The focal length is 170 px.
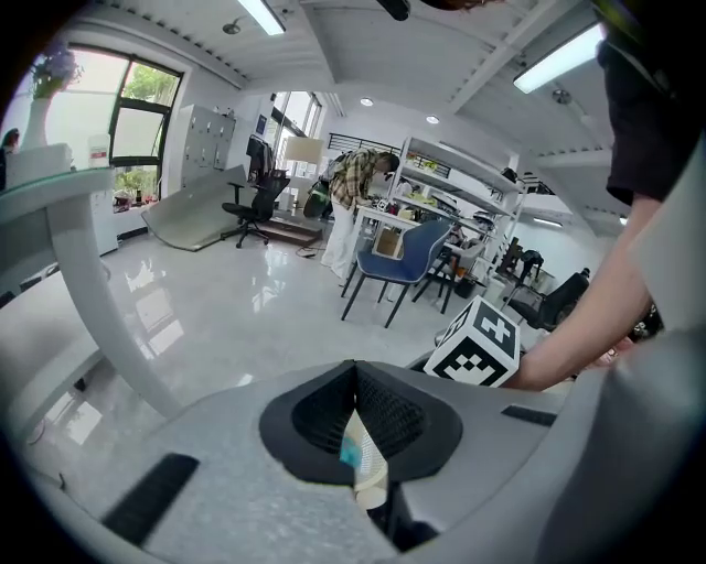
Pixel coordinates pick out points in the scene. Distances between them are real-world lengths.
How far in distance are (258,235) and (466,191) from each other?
2.88m

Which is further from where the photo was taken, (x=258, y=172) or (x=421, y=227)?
(x=258, y=172)

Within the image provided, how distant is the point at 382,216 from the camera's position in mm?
1279

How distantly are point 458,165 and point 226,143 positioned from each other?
3795 millimetres

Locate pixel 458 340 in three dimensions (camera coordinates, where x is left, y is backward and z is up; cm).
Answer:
(-9.2, -12.8, -5.5)

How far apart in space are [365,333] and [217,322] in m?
0.94

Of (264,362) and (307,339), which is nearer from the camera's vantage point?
(264,362)

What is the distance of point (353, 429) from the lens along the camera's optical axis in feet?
1.88

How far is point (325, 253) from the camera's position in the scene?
6.282 ft

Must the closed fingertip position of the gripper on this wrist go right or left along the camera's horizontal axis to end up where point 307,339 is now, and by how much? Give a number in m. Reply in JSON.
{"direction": "left", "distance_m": 0.276}

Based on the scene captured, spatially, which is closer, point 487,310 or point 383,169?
point 487,310

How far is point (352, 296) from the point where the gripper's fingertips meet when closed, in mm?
968

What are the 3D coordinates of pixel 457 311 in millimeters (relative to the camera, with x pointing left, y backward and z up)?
(-1225, -1767, -385)

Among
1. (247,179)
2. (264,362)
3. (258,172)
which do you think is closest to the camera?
(264,362)

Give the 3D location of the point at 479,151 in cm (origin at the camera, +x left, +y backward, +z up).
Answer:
(-577.3, -543.7, 584.4)

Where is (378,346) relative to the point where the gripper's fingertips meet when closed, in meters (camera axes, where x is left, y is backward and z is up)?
(-0.157, -0.912, -0.383)

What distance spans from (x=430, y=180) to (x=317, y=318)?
238.4cm

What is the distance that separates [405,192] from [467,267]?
133.1 cm

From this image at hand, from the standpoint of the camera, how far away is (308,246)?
243.8cm

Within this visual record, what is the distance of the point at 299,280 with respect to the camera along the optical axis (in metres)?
1.51

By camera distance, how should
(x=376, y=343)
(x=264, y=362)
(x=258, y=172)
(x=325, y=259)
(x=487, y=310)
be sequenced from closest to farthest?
(x=487, y=310) < (x=264, y=362) < (x=376, y=343) < (x=325, y=259) < (x=258, y=172)

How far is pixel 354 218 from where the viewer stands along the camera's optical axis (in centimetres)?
164.9

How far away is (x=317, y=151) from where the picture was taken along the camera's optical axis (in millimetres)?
3523

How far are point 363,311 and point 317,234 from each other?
5.943ft

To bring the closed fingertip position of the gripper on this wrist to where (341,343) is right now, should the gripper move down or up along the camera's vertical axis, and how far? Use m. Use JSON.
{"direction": "down", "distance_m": 0.339}

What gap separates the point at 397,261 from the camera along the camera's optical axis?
1.30m

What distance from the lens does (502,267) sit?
14.333ft
